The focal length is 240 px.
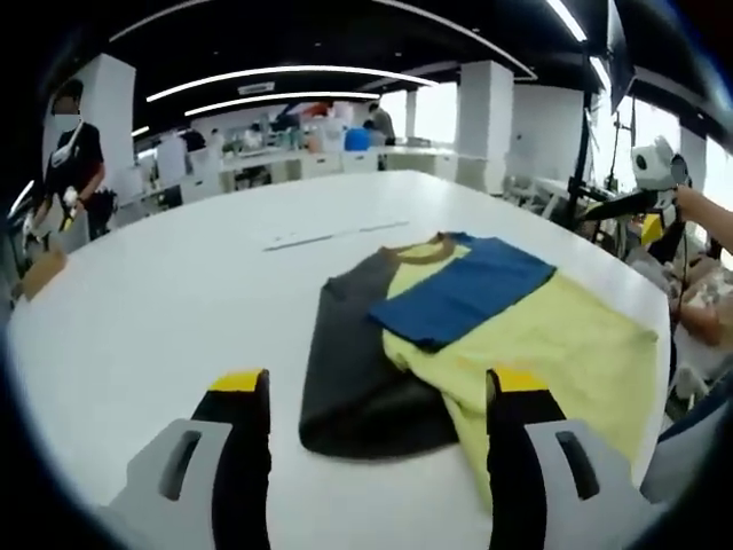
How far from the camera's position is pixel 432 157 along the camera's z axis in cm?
273.7

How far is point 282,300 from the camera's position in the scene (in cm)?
27.6

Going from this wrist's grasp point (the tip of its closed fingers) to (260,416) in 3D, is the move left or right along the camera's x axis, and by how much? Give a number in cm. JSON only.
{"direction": "left", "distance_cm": 4.3}

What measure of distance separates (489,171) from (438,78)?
8.906 ft

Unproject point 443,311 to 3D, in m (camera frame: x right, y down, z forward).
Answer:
(0.072, 0.044, 0.254)

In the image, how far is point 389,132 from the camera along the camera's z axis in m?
3.504

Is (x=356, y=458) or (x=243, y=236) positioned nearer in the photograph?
(x=356, y=458)

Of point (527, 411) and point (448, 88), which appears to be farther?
point (448, 88)

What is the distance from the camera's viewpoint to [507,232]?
48.2 cm

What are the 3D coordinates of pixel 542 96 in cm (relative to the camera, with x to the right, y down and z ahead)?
(306.0, -322.2, 283.1)

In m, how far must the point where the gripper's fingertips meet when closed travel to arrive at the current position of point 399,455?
0.078

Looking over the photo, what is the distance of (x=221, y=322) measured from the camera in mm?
236

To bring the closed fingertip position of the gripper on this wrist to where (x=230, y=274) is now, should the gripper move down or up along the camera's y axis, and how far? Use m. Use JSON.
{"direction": "up", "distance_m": 0.045}

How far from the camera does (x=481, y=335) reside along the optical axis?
224 millimetres

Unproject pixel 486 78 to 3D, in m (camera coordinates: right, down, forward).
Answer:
(1.844, -3.254, 2.845)

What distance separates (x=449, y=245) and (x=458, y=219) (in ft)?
0.568

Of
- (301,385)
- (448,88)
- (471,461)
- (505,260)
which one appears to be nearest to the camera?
(471,461)

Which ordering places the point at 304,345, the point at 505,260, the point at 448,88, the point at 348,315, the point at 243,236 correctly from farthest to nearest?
the point at 448,88 → the point at 243,236 → the point at 505,260 → the point at 348,315 → the point at 304,345

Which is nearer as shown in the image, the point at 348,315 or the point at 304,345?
the point at 304,345

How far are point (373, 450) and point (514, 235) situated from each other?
49.5cm

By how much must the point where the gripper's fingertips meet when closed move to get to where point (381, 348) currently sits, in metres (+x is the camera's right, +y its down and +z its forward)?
(0.007, 0.020, 0.087)

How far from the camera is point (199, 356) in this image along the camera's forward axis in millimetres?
189

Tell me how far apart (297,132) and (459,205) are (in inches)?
216.73

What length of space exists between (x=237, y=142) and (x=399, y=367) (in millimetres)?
5995

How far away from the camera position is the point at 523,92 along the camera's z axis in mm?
3064

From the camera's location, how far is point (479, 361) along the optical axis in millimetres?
196

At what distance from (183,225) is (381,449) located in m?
0.751
